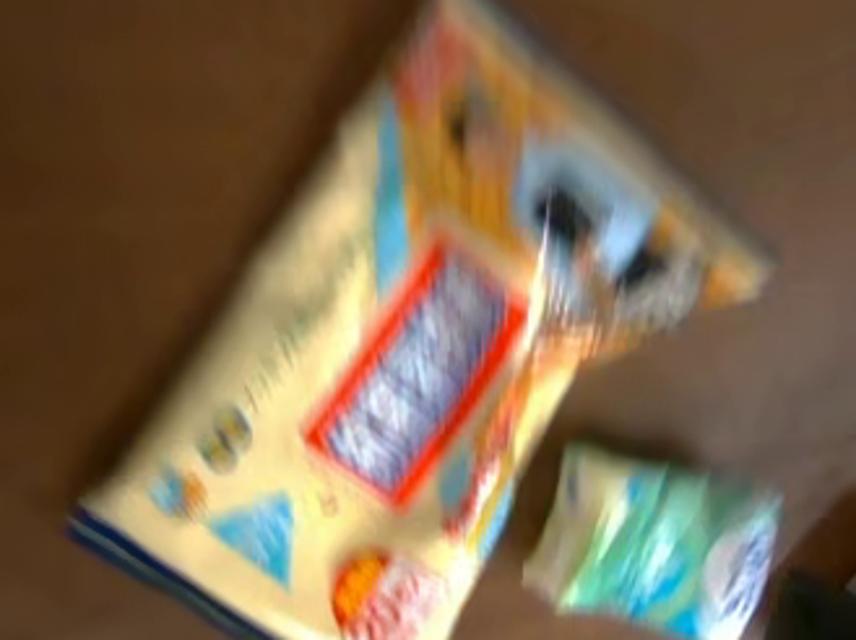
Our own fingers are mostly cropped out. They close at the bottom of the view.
Does the green packet lie left or right of the jaws?
Answer: From what I can see, right.
Along the approach direction, how far must the gripper still advance to reach the green packet?
Answer: 15.3 centimetres in the pointing direction.
